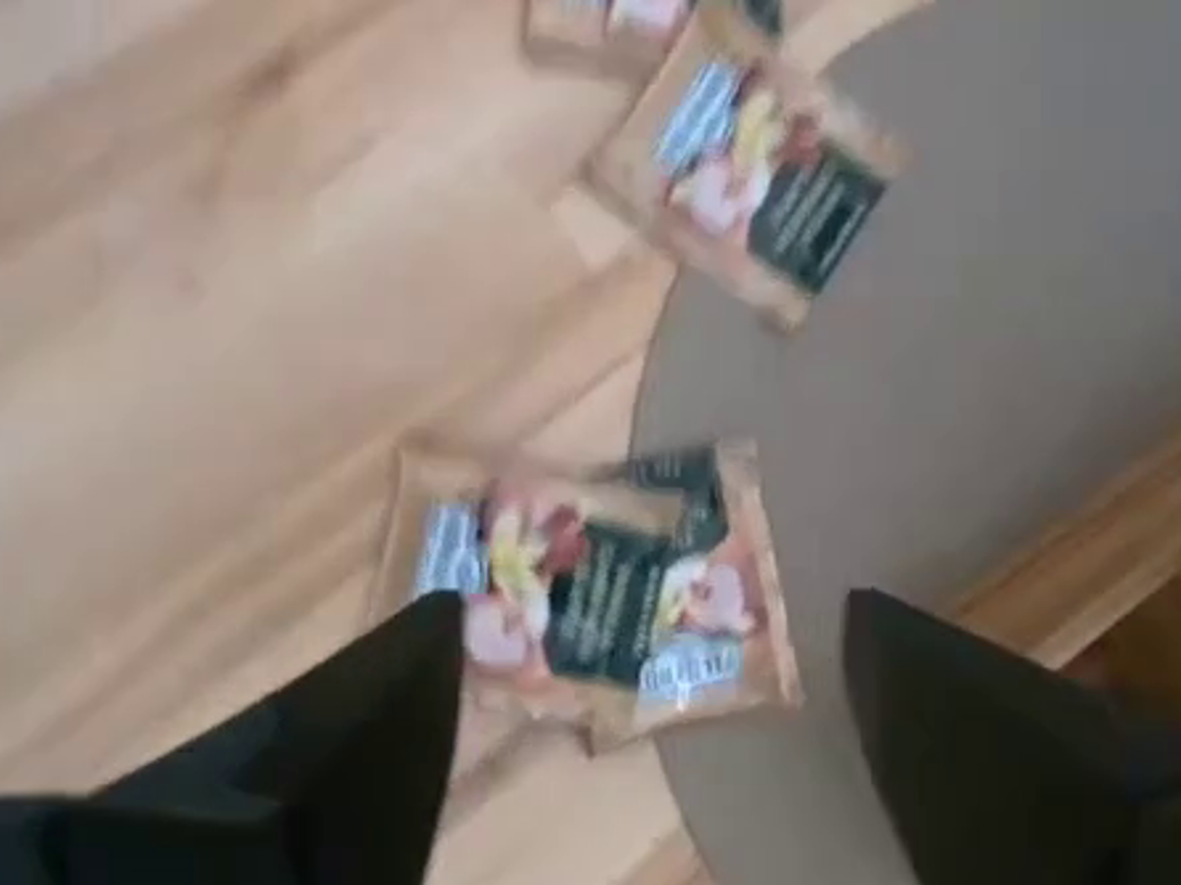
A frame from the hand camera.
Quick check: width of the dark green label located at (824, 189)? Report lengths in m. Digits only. 0.028
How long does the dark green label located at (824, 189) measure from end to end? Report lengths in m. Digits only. 0.040
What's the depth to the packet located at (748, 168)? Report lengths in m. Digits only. 0.245
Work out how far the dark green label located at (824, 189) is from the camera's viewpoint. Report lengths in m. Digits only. 0.251
